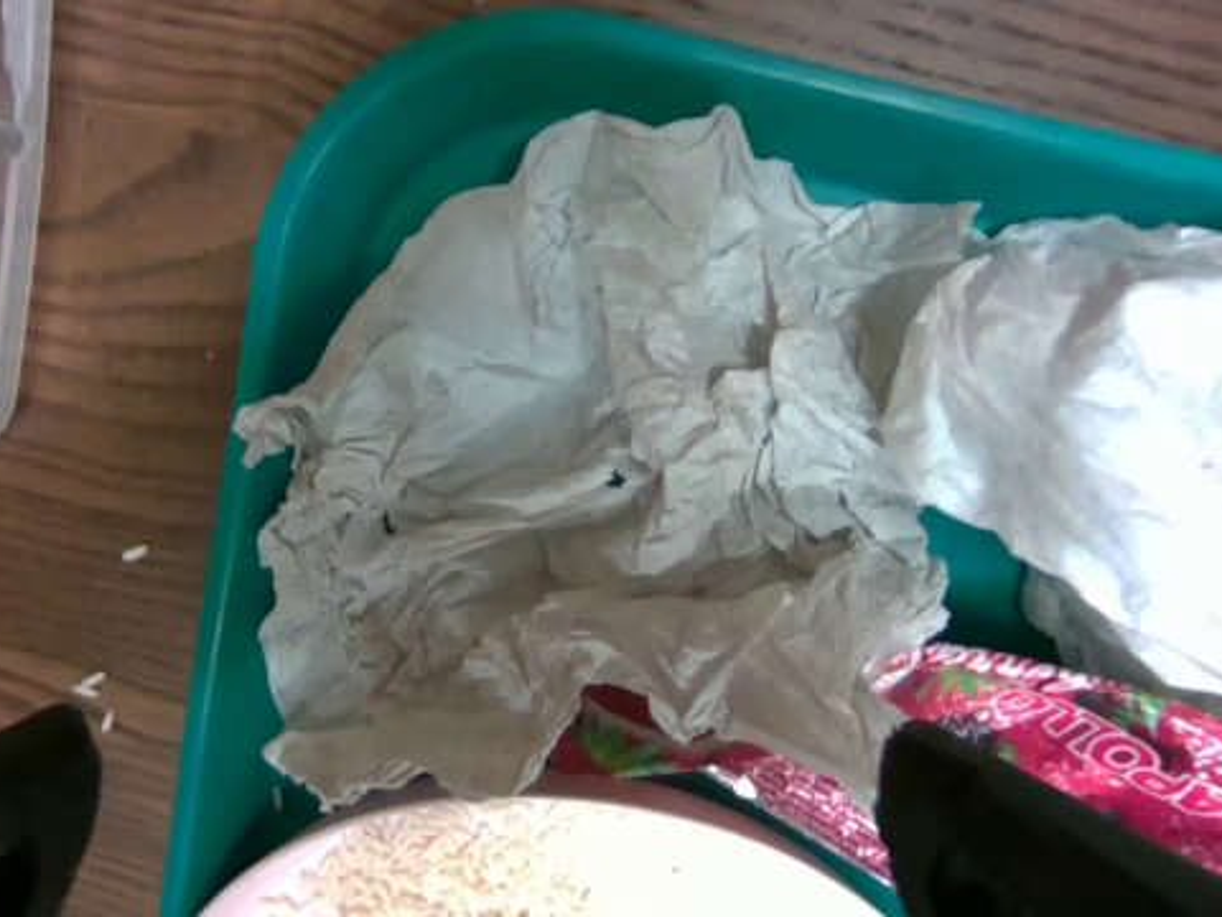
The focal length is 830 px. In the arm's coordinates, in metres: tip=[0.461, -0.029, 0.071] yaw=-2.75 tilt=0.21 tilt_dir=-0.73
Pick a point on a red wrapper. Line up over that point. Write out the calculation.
Red wrapper: pixel (1187, 775)
Where the gripper would land: (512, 587)
Offset right in the picture ≈ 0.102 m
Offset up in the picture ≈ -0.018 m
Picture right, in the arm's axes = (cos(yaw), sin(yaw)) = (cos(-2.75), sin(-2.75)) = (-0.924, -0.382)
Picture up, in the arm's axes = (-sin(yaw), cos(yaw)) = (0.382, -0.924)
Move = offset right × picture right + offset up × picture up = 0.102 × (-0.924, -0.382) + (-0.018) × (0.382, -0.924) = (-0.101, -0.022) m
New position = tip + move = (0.461, -0.029) + (-0.101, -0.022) = (0.360, -0.051) m
Length of the move = √((-0.101)² + (-0.022)²) = 0.103 m
Lined up to begin with (within 0.02 m)? 0.103 ≥ 0.02, so no
